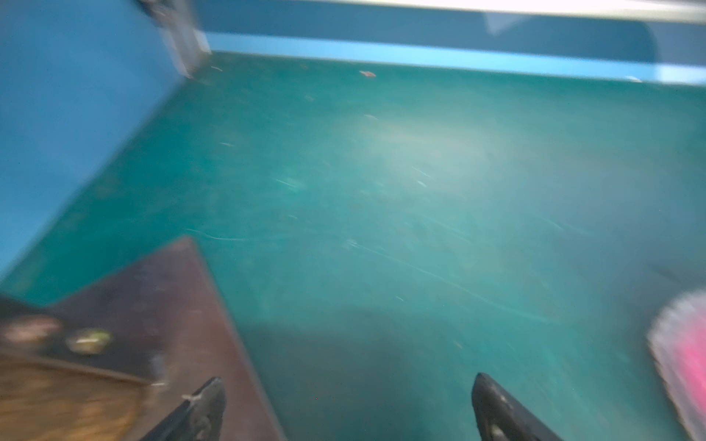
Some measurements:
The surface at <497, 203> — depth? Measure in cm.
~18.9 cm
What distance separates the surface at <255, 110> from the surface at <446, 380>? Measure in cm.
~26.9 cm
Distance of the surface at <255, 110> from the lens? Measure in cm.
~25.5 cm
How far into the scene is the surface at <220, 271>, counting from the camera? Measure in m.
~0.157 m
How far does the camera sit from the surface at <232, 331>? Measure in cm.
~13.8 cm
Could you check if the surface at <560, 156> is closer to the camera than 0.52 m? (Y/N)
Y
